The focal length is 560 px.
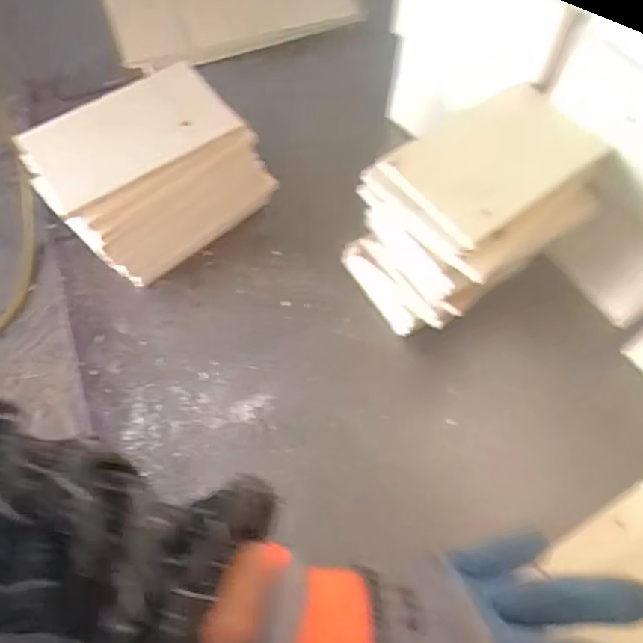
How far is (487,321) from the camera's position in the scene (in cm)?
61.9

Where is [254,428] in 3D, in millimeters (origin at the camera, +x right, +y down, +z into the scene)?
(-66, 105, 555)

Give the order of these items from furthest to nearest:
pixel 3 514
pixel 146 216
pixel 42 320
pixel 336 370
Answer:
pixel 42 320, pixel 336 370, pixel 146 216, pixel 3 514

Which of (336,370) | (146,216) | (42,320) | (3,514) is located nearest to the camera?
(3,514)

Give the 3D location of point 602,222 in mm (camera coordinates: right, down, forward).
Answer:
(280, -99, 561)

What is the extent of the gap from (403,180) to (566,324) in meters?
0.280

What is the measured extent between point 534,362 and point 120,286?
465 mm

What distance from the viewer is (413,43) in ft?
2.178

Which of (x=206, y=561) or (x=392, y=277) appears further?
(x=392, y=277)

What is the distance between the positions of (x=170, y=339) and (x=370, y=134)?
17.49 inches

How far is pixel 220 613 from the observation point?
0.782ft

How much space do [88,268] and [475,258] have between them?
42.6 centimetres

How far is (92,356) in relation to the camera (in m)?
0.593

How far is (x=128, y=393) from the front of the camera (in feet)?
1.884

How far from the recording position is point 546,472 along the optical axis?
0.560 meters

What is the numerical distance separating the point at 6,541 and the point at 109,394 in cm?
34.1

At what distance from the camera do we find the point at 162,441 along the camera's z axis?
0.552m

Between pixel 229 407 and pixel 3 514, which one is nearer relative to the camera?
pixel 3 514

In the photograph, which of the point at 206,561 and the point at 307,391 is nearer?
the point at 206,561

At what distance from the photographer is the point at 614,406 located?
584mm

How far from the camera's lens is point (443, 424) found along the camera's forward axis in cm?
57.3

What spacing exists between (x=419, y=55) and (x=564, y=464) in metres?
0.508

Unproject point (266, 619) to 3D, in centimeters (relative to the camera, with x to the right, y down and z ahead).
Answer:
(-2.3, 12.6, 23.9)
